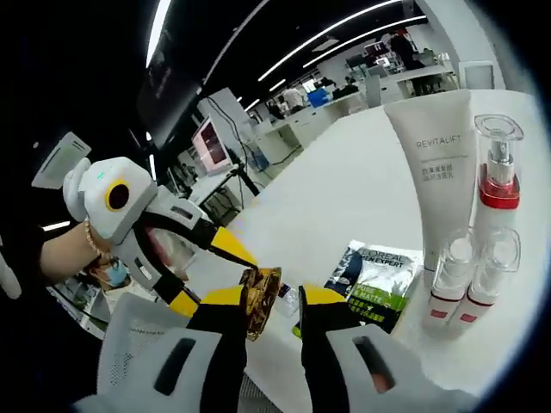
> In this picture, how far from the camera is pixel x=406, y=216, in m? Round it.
0.23 metres
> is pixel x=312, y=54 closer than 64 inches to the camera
no
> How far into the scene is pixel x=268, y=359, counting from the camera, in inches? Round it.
7 inches
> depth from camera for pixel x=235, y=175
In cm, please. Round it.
73 centimetres
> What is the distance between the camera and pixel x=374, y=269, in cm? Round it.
20 centimetres
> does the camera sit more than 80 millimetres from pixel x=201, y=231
yes
